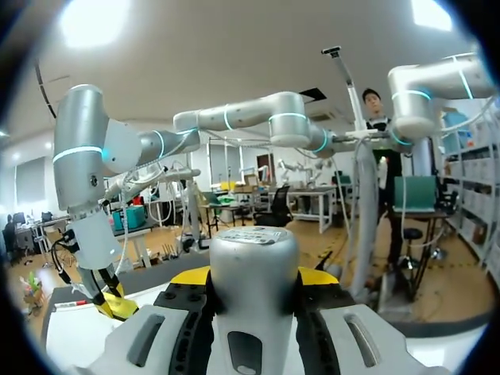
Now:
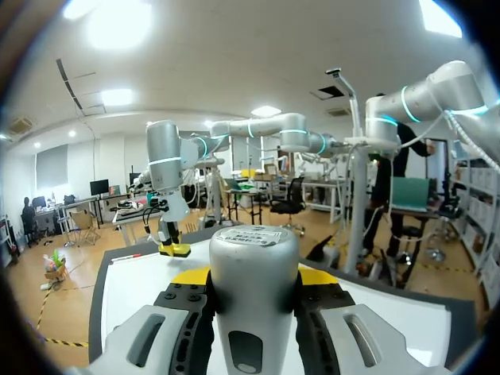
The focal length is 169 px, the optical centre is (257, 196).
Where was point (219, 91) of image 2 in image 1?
[195, 98]
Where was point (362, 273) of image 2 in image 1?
[371, 289]
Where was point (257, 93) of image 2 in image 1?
[235, 99]
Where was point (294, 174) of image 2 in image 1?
[276, 184]
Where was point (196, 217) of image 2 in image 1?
[174, 236]
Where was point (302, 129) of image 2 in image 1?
[301, 112]
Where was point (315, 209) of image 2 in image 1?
[301, 219]
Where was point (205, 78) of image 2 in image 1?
[180, 82]
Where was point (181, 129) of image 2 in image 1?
hidden
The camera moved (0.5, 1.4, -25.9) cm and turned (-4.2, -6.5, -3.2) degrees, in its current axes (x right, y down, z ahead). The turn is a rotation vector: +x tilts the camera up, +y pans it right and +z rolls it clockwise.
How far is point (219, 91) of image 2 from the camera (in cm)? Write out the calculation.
In image 1: (195, 98)
Lens distortion: too large to triangulate
Estimated depth ≈ 275.4 cm
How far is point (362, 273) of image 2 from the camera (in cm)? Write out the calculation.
In image 1: (371, 289)
Lens distortion: too large to triangulate
Estimated depth ≈ 102.7 cm
